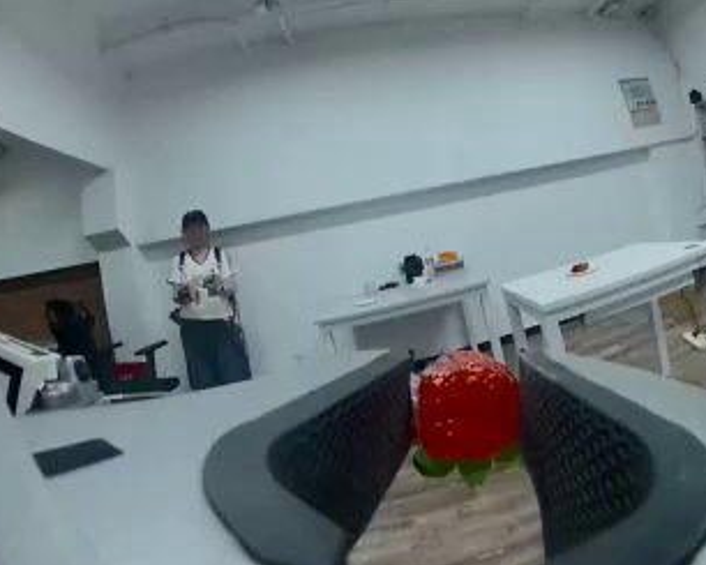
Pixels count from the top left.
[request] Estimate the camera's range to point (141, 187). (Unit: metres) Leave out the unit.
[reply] 3.057
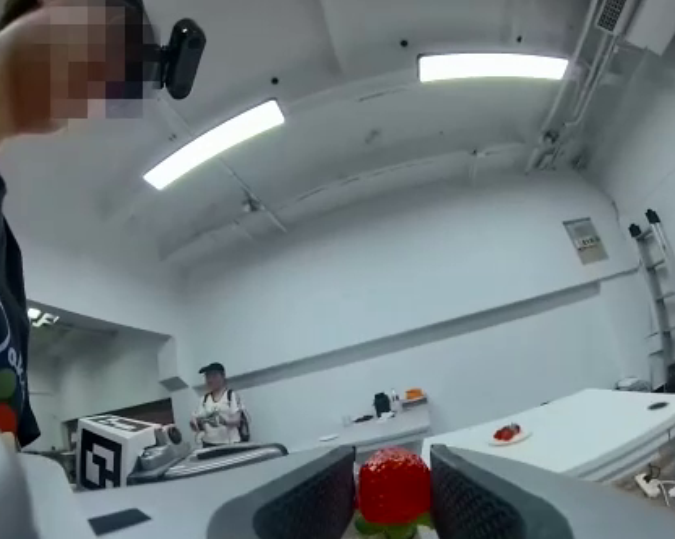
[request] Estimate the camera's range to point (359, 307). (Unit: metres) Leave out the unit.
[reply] 2.446
